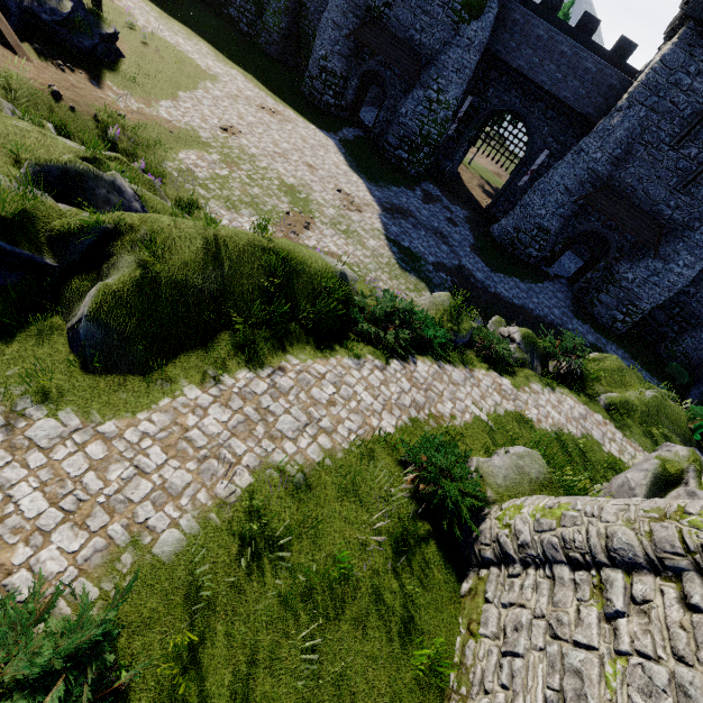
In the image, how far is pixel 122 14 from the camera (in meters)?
23.7

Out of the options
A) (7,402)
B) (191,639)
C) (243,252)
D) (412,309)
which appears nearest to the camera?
(191,639)

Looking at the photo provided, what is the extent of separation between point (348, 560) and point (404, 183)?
26.4 meters

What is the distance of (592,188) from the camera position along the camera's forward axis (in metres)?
23.4

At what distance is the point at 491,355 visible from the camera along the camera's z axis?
532 inches

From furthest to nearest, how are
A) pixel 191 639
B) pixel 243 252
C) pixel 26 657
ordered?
pixel 243 252 > pixel 191 639 > pixel 26 657

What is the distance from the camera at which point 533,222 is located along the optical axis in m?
25.4

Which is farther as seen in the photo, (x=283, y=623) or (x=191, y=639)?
(x=283, y=623)

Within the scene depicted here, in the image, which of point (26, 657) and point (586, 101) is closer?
point (26, 657)

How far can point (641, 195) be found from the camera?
2265 centimetres

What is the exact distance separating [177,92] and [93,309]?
19.9 m

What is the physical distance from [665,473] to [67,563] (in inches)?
413

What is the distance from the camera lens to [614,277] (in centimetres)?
2515

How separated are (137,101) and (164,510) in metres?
20.7

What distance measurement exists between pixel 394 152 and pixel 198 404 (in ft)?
90.0

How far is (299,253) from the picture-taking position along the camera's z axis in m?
10.1

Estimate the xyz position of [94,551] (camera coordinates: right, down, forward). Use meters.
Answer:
(-3.60, 2.81, 5.04)

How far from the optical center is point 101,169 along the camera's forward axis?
34.8 feet

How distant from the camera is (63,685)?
3.54 meters

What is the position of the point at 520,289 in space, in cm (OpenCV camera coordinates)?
(1117, -411, 2369)

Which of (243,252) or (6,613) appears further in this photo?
(243,252)

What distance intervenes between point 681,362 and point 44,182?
35668mm

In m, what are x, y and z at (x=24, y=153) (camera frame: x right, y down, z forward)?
(-8.54, -5.17, 9.46)
